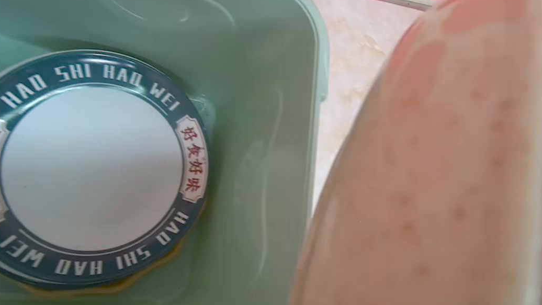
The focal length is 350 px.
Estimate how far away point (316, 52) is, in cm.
24.8
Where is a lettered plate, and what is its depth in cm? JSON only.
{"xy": [76, 152], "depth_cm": 29.8}
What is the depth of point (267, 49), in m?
0.287
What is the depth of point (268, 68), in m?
0.296
